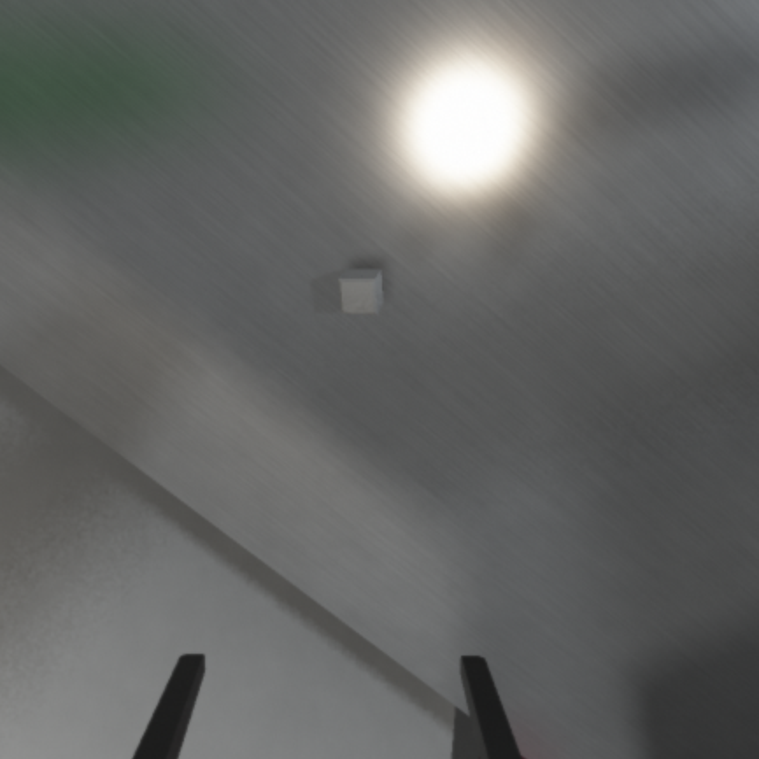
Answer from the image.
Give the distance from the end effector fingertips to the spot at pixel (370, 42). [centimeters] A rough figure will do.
24 cm
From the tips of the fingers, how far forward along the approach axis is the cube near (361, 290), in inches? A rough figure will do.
6 in
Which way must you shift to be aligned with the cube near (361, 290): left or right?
Right
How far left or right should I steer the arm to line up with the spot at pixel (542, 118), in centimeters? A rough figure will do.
Right 9 cm
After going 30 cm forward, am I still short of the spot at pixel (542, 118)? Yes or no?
No
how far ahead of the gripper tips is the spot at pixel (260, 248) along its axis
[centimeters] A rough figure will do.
18 cm
